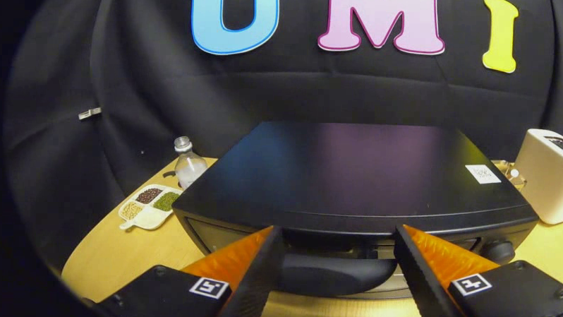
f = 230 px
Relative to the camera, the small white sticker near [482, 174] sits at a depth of 16 cm.
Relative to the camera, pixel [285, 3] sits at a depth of 49 cm.
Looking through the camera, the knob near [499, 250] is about 11 cm away.
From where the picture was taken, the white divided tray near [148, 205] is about 44 cm away.
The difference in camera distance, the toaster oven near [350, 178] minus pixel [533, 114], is -24 cm.
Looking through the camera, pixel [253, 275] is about 9 cm away.
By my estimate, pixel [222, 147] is 73 cm from the camera.
